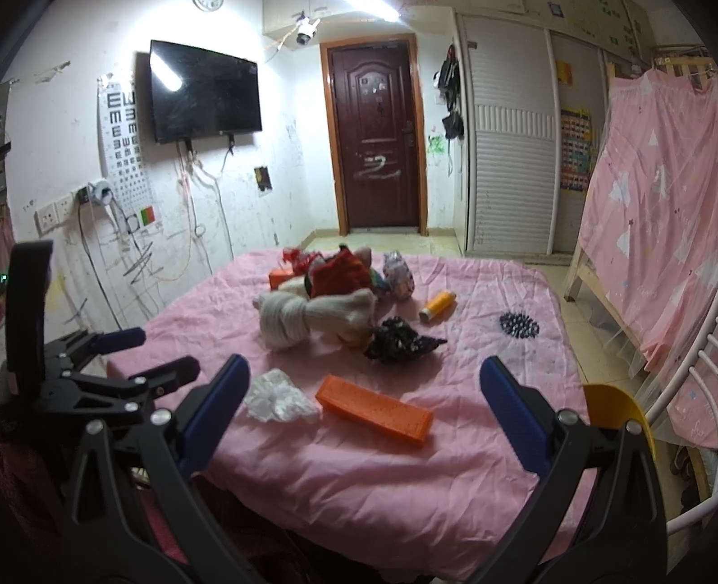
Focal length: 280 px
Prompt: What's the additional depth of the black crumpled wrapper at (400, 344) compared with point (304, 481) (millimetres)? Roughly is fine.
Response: 90 millimeters

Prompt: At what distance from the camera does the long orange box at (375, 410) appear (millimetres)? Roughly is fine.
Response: 196 millimeters

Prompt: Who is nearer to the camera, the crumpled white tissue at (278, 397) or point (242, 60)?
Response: The crumpled white tissue at (278, 397)

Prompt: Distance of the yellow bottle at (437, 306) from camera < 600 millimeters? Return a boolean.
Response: True

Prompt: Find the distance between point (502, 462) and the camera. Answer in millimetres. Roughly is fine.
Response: 157 millimeters

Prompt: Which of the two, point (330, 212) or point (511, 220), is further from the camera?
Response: Point (330, 212)

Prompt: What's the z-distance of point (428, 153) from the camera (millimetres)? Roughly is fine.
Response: 2280 millimeters

